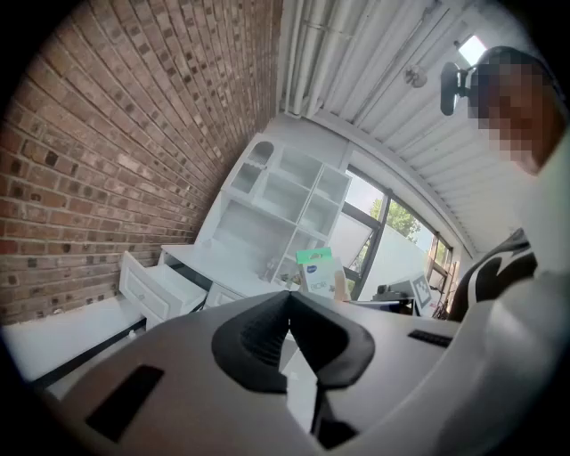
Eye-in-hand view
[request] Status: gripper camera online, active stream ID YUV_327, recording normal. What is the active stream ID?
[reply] The active stream ID is YUV_327.
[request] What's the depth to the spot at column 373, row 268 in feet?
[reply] 5.6 ft
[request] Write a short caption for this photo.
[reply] Gripper's view of a bright room with white furniture
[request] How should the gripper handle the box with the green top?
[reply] Grip it gently by its sides
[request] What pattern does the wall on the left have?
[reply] Rows of reddish-brown bricks
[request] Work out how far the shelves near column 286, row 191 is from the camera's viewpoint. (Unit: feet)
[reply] 4.3 ft
